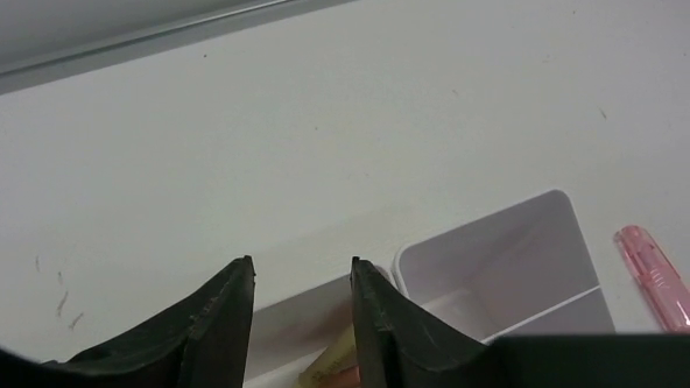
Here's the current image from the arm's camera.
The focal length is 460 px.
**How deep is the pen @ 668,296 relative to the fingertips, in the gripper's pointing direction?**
Moving straight along its axis, the tool tip reaches the level of the pen @ 668,296 after 7.9 cm.

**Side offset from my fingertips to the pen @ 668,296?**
Taken left-right from the claw, the pen @ 668,296 is located 25.5 cm to the right.

